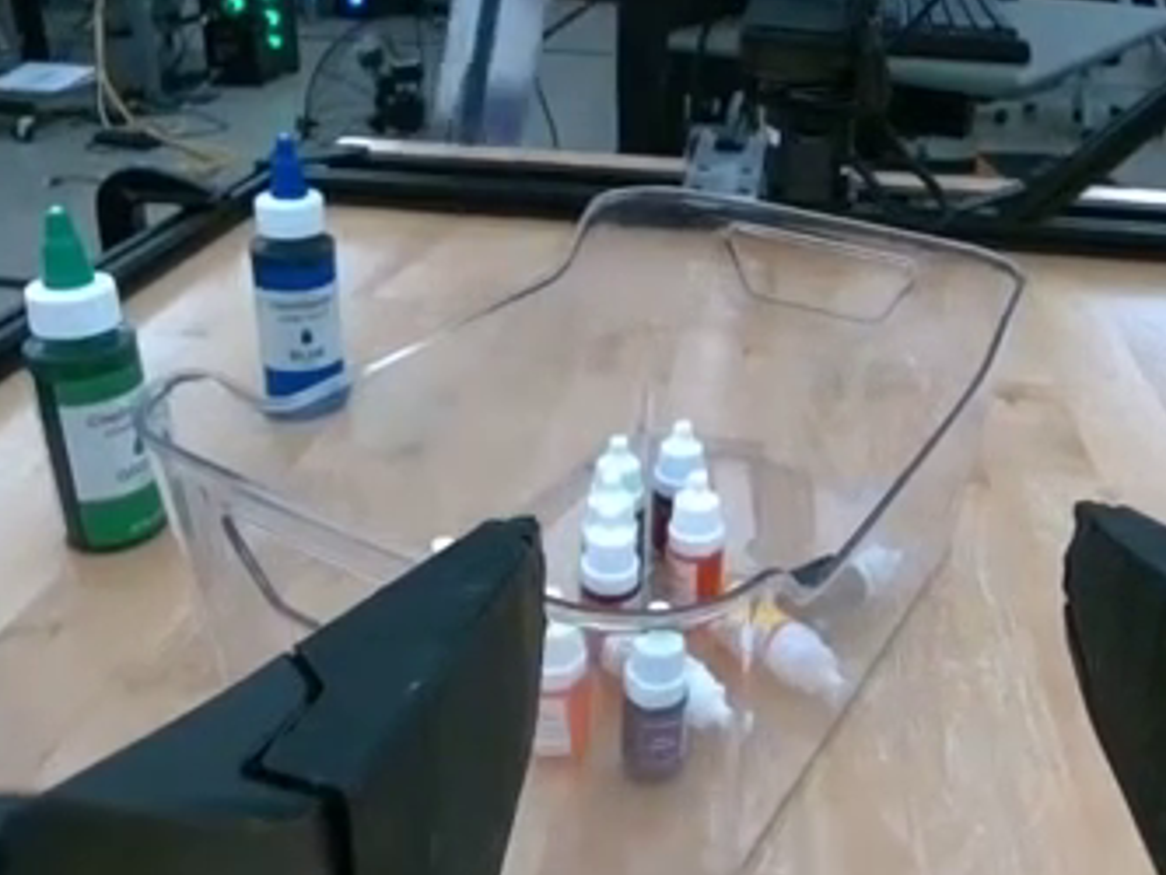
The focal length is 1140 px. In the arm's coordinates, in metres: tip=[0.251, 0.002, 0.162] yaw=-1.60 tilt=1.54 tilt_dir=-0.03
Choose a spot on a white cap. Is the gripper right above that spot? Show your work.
White cap: pixel (695, 523)
Going straight down, the gripper lands: below the image
Error right in the image ≈ -0.003 m
Error up in the image ≈ 0.216 m
Image right, in the arm's axes = (cos(yaw), sin(yaw)) = (cos(-1.60), sin(-1.60)) = (-0.029, -1.000)
Image up, in the arm's axes = (-sin(yaw), cos(yaw)) = (1.000, -0.029)
Move = error right × image right + error up × image up = -0.003 × (-0.029, -1.000) + 0.216 × (1.000, -0.029) = (0.216, -0.003) m
Goal = tip + move = (0.251, 0.002) + (0.216, -0.003) = (0.467, -0.001) m
Distance to move = √(0.216² + (-0.003)²) = 0.216 m
Lined up (within 0.02 m)? 0.216 ≥ 0.02, so no
